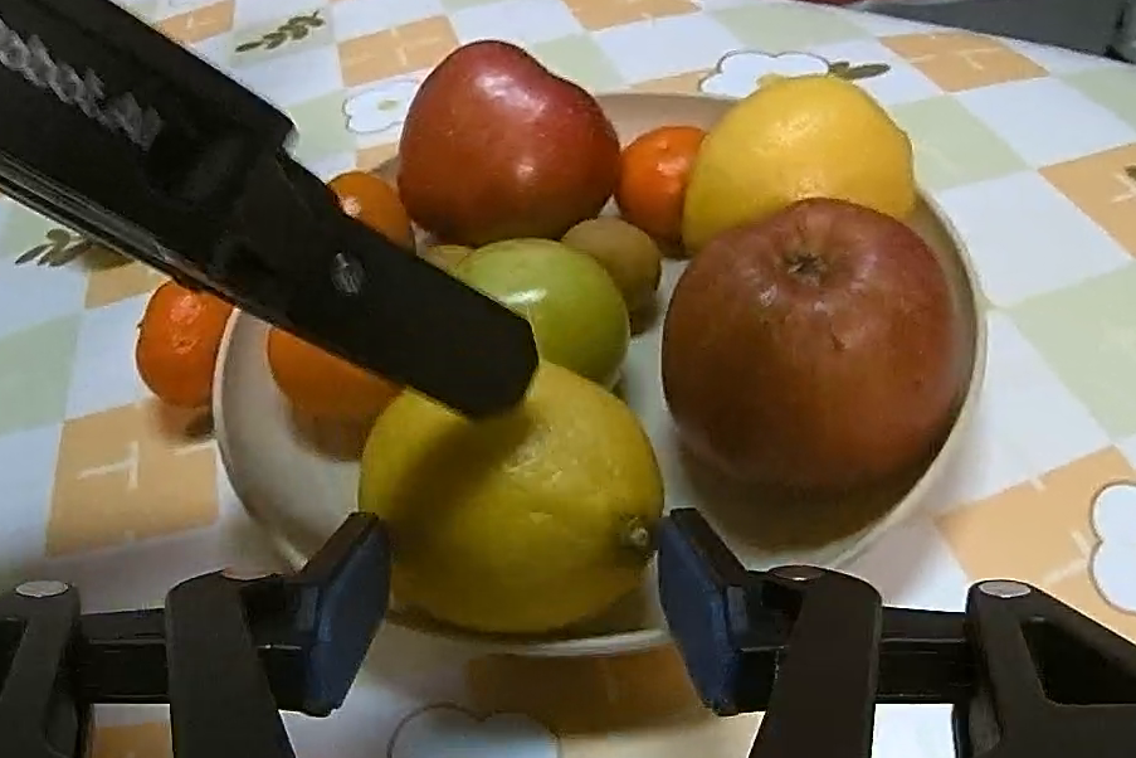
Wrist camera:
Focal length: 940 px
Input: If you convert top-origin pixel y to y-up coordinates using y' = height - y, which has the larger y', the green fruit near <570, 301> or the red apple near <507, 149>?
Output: the red apple
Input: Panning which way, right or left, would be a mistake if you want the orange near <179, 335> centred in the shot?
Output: right
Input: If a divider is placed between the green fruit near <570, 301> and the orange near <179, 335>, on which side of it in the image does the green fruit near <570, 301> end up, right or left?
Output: right
